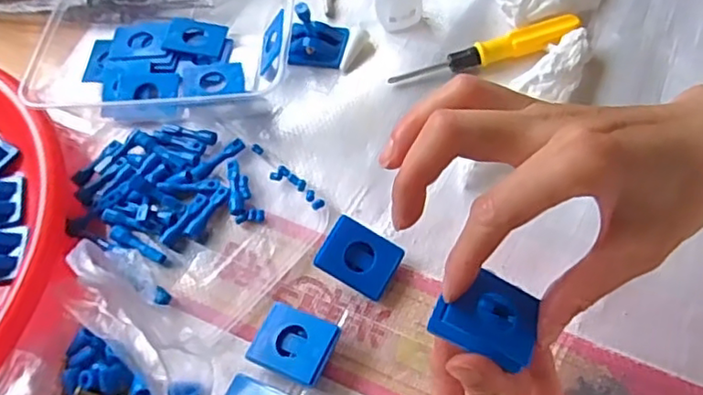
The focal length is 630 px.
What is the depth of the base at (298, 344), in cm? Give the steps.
Edges: (258, 329), (327, 362)
Real size parallel to the image plane ≈ 4.2 cm
Size in the image = √((327 − 258)² + (362 − 329)²) = 76 px
Distance from the camera = focal length × real size / size in the image = 630 × 4.2 / 76 = 34.8 cm
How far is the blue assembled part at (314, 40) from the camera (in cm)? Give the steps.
Edges: (304, 2), (293, 65)
Real size parallel to the image plane ≈ 4.5 cm
Size in the image = √((304 − 293)² + (65 − 2)²) = 64 px
Distance from the camera = focal length × real size / size in the image = 630 × 4.5 / 64 = 44.3 cm
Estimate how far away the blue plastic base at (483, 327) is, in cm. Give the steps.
Edges: (437, 298), (534, 347)
Real size parallel to the image plane ≈ 4.8 cm
Size in the image = √((534 − 437)² + (347 − 298)²) = 109 px
Distance from the camera = focal length × real size / size in the image = 630 × 4.8 / 109 = 27.7 cm
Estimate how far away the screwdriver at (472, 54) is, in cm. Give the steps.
Edges: (390, 84), (581, 19)
Real size parallel to the image plane ≈ 14.2 cm
Size in the image = √((581 − 390)² + (84 − 19)²) = 202 px
Distance from the camera = focal length × real size / size in the image = 630 × 14.2 / 202 = 44.3 cm
